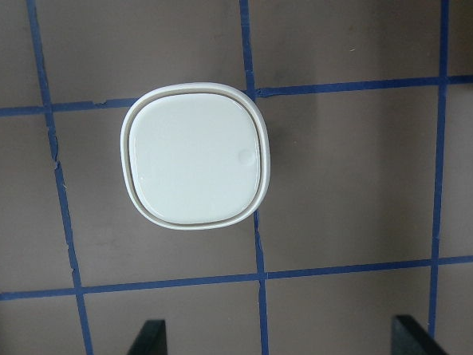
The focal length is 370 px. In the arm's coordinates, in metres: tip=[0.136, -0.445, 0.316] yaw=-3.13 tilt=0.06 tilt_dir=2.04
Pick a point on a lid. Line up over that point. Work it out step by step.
Lid: at (196, 157)
Spot straight below the gripper: (252, 199)
Error right in the picture ≈ -0.053 m
Error up in the picture ≈ 0.064 m
Picture right, in the arm's axes = (cos(yaw), sin(yaw)) = (cos(-3.13), sin(-3.13)) = (-1.000, -0.012)
Picture up, in the arm's axes = (-sin(yaw), cos(yaw)) = (0.012, -1.000)
Move = error right × picture right + error up × picture up = -0.053 × (-1.000, -0.012) + 0.064 × (0.012, -1.000) = (0.054, -0.063) m
Goal = tip + move = (0.136, -0.445) + (0.054, -0.063) = (0.190, -0.508) m
Distance to move = √(0.054² + (-0.063)²) = 0.083 m
Lined up to begin with (within 0.02 m)? 0.083 ≥ 0.02, so no
